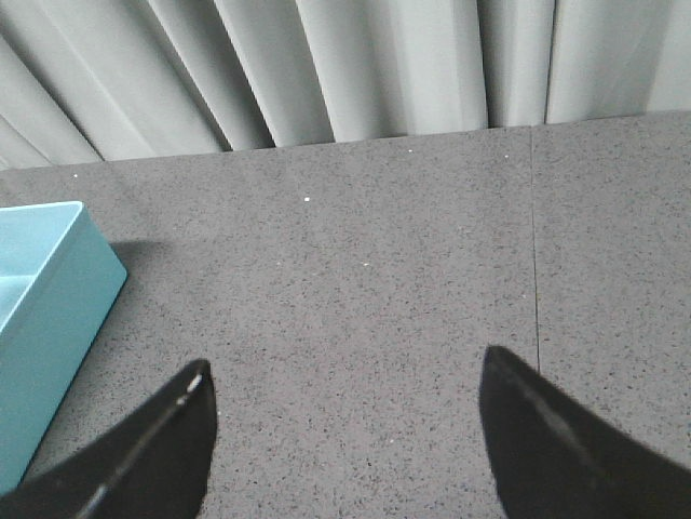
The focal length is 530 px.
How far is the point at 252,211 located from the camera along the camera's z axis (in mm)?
607

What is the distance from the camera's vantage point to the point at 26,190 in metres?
0.765

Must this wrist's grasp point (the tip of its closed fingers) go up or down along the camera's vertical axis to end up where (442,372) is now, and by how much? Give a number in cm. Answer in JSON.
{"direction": "down", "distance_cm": 6.6}

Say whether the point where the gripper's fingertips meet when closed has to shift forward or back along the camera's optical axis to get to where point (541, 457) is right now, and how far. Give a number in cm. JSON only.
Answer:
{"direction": "back", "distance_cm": 3.3}

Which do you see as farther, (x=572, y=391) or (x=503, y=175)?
(x=503, y=175)

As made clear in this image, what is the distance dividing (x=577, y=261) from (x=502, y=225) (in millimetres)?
75

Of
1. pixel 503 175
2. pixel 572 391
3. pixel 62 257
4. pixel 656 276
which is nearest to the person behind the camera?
pixel 572 391

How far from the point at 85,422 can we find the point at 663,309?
0.484m

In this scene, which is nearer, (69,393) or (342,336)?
(342,336)

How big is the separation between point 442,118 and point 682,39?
9.58 inches

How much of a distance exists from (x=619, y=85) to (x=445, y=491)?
447mm

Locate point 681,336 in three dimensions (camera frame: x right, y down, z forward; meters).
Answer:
(0.246, 0.065, 0.389)

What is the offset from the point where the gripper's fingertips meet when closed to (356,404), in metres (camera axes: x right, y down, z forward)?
(0.009, 0.092, 0.301)

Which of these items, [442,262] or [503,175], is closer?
[442,262]

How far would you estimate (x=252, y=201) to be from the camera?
61.9cm

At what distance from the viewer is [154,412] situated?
0.292 feet

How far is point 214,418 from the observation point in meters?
0.108

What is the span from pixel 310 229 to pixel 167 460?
48.1 cm

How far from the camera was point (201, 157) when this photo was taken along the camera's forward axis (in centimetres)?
70.8

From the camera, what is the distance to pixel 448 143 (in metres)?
0.598

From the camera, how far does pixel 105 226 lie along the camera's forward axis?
66.0 centimetres

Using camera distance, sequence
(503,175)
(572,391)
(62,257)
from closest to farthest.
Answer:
1. (572,391)
2. (62,257)
3. (503,175)

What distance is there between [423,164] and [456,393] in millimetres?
271

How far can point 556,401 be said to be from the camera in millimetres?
88

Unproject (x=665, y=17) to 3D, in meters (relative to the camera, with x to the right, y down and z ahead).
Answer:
(0.312, -0.221, 0.517)

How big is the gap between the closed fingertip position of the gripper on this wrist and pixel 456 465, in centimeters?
28.9

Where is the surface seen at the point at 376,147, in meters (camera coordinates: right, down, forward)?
(0.040, -0.117, 0.627)
